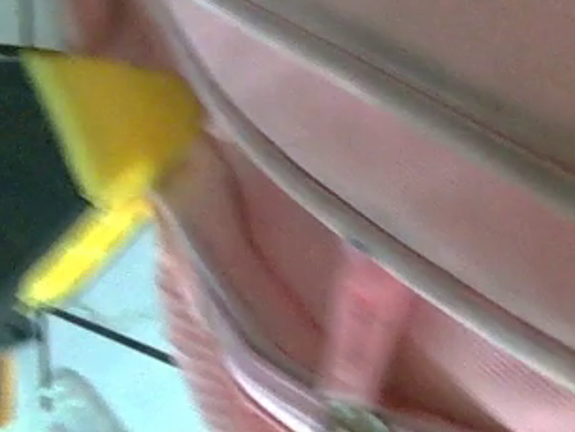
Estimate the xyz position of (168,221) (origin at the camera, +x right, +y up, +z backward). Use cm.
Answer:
(-3.0, -0.2, -19.1)

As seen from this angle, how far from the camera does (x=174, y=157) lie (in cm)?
18.6

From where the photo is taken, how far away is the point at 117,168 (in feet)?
0.560

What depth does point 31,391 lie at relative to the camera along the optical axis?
0.330 m

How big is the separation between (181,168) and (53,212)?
35 millimetres

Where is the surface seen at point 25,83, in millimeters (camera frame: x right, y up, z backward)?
(-56, 28, -168)

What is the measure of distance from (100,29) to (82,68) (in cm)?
3.4

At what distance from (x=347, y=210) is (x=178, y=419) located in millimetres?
139

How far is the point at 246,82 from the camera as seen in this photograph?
0.182 m

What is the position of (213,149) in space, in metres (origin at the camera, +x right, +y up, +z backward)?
(-0.018, 0.016, -0.190)

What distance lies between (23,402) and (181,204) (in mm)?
194

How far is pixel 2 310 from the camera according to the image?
0.554 feet

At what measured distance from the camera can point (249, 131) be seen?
183 millimetres

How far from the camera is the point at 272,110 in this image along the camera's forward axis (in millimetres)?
178

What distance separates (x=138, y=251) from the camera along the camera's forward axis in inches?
10.56

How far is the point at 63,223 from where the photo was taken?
0.546 feet

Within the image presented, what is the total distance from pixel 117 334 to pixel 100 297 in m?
0.016
